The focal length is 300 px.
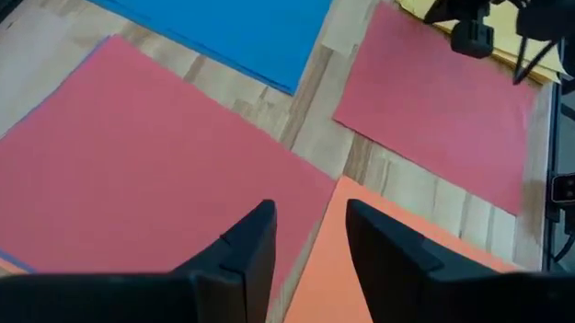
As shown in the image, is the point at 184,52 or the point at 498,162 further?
the point at 498,162

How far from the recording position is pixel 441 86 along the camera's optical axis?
459 millimetres

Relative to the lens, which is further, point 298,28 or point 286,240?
point 298,28

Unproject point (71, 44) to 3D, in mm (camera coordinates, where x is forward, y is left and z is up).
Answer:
(330, 241, 130)

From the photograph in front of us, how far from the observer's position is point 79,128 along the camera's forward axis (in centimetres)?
30.8

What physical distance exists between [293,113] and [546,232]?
40.9cm

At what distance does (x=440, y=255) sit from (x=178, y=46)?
1.239 feet

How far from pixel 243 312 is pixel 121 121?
324mm

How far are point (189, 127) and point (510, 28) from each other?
1.914 feet

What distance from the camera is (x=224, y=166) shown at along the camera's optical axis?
0.336 m

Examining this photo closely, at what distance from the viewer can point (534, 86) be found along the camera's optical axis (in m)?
0.520

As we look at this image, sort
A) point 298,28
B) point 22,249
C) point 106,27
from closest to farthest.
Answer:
point 22,249, point 106,27, point 298,28

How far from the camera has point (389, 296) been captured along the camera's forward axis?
7.2 centimetres

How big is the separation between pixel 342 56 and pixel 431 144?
0.178 m

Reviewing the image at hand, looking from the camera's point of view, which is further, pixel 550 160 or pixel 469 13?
pixel 550 160

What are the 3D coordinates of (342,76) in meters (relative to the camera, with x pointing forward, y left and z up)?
(0.415, -0.077, 0.118)

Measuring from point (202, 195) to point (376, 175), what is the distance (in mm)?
217

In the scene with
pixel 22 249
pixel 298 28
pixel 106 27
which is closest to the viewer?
pixel 22 249

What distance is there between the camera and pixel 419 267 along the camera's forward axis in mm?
60

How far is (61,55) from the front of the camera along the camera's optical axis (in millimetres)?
323

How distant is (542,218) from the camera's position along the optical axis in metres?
0.438

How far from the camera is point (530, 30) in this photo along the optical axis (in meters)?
0.309

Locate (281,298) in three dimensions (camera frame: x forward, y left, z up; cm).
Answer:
(31.2, 0.7, -14.5)
